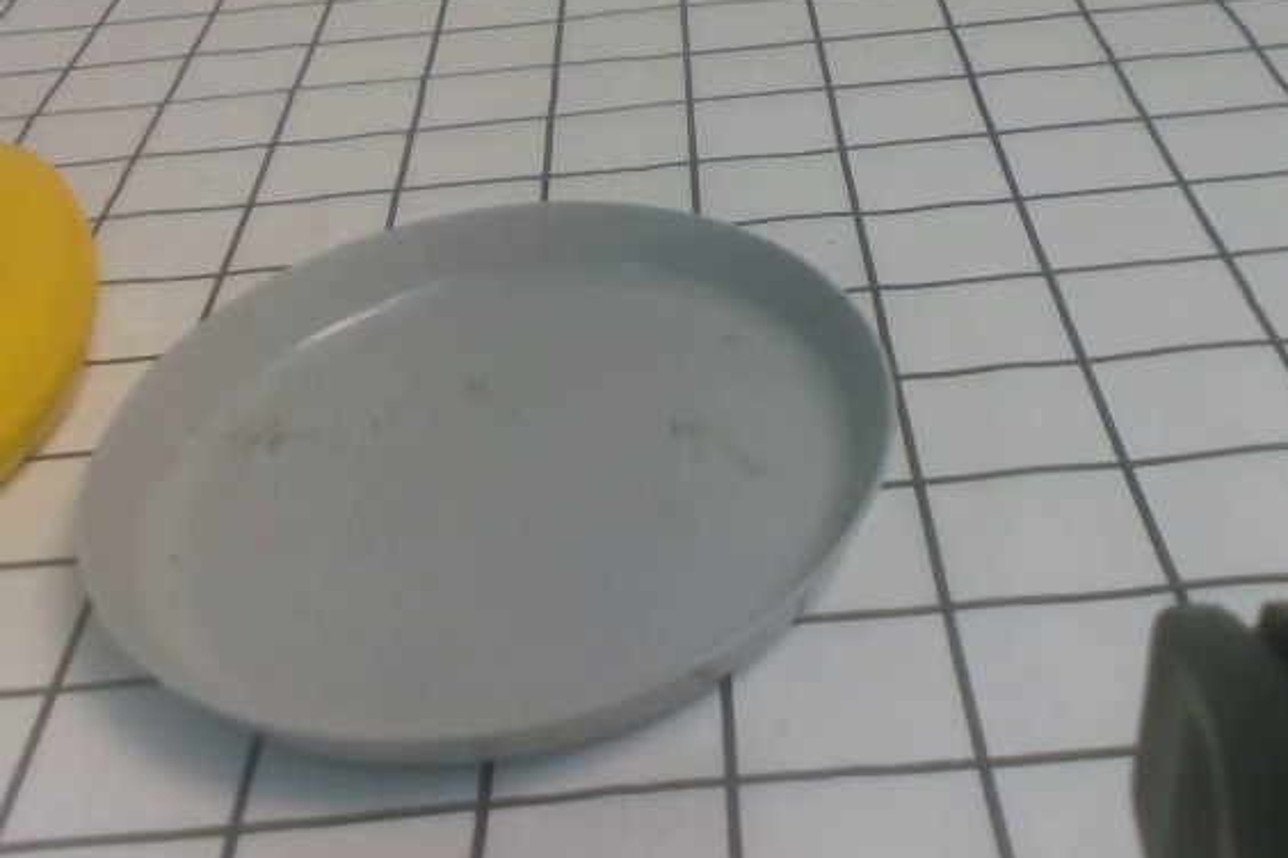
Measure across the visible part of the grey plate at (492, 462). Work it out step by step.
True span: about 18.4 cm
Edge pixels: (79, 535), (892, 434)
Apparent span = sqrt((892 - 79)^2 + (535 - 434)^2) = 819 px
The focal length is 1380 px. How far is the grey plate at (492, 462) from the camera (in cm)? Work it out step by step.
Depth = focal length * true span / apparent span = 1380 * 18.4 / 819 = 31.0 cm
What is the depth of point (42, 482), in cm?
35.3
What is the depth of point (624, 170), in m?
0.45
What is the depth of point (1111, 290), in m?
0.37
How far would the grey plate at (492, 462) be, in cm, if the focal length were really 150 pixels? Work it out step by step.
Depth = focal length * true span / apparent span = 150 * 18.4 / 819 = 3.4 cm
